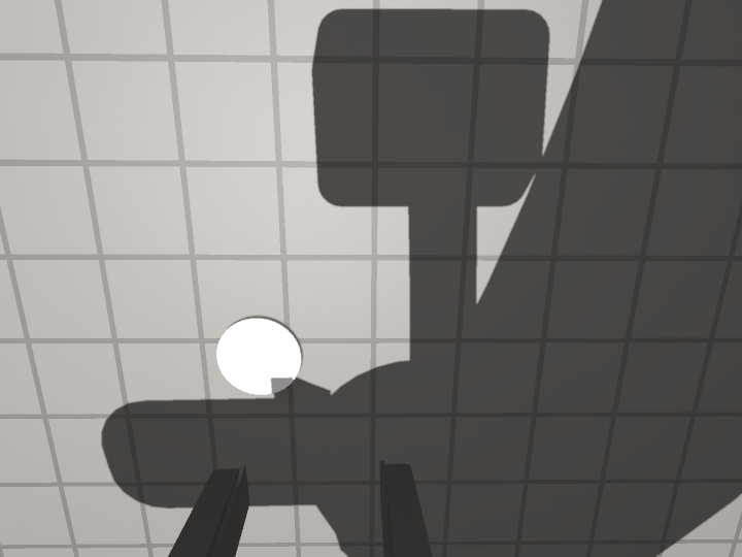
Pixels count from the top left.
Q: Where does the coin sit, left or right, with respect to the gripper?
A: Left.
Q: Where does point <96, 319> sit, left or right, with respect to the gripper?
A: Left.
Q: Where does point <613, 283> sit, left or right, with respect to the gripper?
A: Right.
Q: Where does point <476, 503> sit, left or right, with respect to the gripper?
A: Right.
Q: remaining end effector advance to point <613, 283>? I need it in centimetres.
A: 4.2 centimeters.
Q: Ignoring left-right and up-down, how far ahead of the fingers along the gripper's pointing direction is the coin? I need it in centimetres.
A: 4.1 centimeters.
